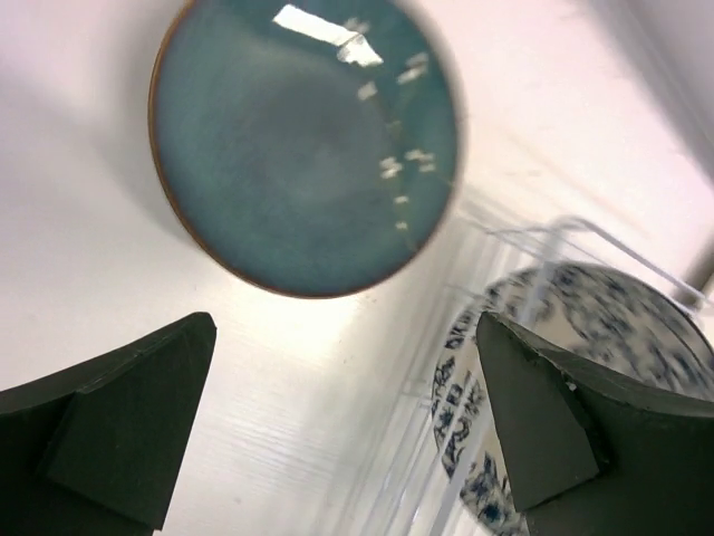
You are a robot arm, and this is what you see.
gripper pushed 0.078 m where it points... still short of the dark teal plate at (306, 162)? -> yes
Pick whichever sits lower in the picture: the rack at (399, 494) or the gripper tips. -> the rack at (399, 494)
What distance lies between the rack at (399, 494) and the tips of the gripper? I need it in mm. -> about 348 mm
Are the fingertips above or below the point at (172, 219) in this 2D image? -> below
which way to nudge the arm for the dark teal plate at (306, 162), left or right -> left
